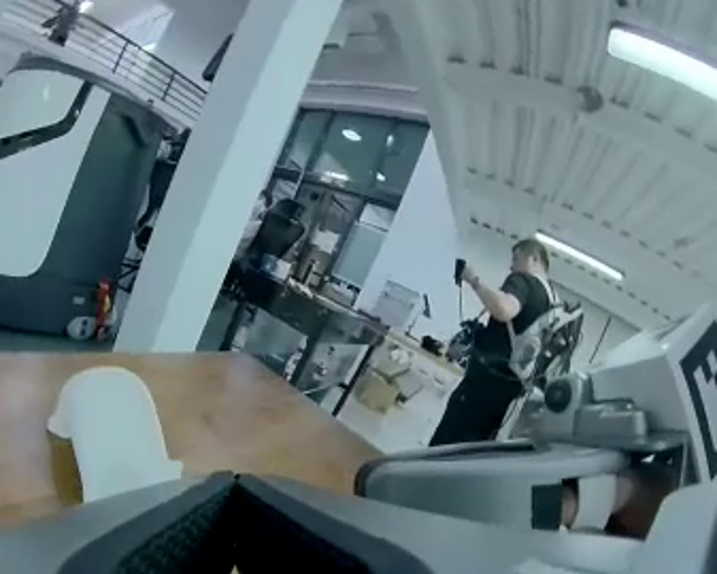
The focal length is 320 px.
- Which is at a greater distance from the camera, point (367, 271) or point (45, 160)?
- Point (367, 271).
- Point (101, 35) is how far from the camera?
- Roughly 397 cm.
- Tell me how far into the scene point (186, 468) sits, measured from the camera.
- Roughly 26 cm.
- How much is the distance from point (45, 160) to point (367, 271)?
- Roughly 591 cm.
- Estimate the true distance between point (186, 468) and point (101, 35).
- Roughly 765 cm.
